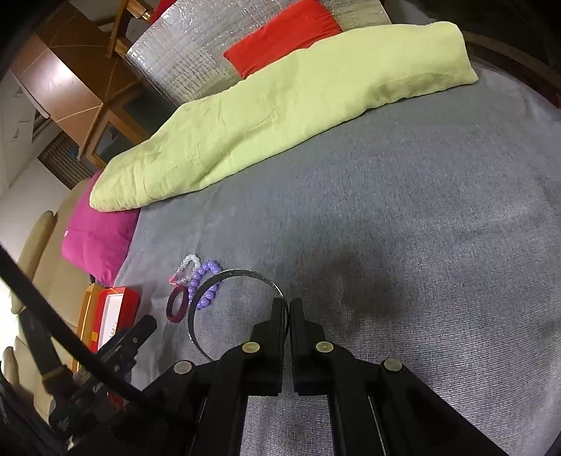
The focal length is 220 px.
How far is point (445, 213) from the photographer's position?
0.130 metres

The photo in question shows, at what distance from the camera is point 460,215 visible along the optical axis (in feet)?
0.400

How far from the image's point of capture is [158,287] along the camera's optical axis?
0.297 m

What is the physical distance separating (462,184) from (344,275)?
127 millimetres

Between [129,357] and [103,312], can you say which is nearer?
[129,357]

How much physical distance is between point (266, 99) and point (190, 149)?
0.151 meters

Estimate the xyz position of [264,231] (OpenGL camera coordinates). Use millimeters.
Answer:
(-17, -3, -224)

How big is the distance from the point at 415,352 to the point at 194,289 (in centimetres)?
22.6

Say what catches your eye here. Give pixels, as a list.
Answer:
- silver bangle [223, 281]

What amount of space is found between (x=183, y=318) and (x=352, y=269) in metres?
0.196

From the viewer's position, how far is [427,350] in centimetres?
9.0

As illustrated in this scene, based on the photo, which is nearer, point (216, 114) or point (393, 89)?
point (393, 89)

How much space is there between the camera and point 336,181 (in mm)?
209

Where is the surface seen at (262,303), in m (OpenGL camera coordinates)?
(-0.015, -0.062, -0.173)

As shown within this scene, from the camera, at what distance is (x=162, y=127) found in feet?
1.905

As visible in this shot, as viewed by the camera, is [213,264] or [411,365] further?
[213,264]

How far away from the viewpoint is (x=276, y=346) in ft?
0.262

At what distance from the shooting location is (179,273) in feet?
0.916
